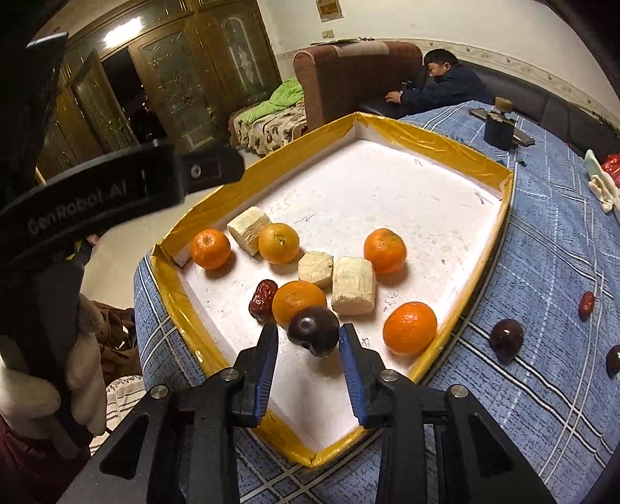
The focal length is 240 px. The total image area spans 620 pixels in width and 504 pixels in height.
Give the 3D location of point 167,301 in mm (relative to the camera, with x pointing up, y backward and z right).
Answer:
(-25, -153, -103)

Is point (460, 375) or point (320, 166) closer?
point (460, 375)

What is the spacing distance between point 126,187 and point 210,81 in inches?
123.06

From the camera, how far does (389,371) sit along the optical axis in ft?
0.261

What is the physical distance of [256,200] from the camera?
25.6 cm

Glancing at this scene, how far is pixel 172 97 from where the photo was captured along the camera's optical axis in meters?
1.862

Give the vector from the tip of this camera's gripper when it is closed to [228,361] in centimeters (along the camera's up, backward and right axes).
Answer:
(-2.6, -1.6, -5.4)

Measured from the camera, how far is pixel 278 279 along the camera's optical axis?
19.3 cm

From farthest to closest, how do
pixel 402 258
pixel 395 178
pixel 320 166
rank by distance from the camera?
pixel 320 166, pixel 395 178, pixel 402 258

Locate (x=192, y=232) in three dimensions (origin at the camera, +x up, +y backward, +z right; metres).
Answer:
(0.035, -0.218, -0.114)

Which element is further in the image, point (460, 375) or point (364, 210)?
point (364, 210)

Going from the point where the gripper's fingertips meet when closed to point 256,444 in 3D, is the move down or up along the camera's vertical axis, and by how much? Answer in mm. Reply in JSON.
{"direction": "down", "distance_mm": 73}

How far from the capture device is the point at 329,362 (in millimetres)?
147

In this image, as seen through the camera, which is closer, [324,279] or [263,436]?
[263,436]

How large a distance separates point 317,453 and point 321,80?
1350 mm

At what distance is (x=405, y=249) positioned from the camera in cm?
16.1

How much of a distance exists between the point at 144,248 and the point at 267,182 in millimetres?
1817

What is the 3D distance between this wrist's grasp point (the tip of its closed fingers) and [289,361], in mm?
37

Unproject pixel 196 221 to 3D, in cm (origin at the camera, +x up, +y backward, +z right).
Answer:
(4.6, -21.7, -11.0)

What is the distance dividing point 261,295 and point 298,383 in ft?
0.216

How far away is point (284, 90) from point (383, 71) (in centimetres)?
127.4

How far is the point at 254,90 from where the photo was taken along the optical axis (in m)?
2.376

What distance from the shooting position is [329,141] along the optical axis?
0.282 metres

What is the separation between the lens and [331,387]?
137 mm

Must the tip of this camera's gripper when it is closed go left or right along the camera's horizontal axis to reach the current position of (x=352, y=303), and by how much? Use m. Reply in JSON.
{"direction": "right", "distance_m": 0.028}

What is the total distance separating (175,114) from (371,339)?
303.6 centimetres

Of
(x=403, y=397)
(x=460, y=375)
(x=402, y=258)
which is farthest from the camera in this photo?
(x=402, y=258)
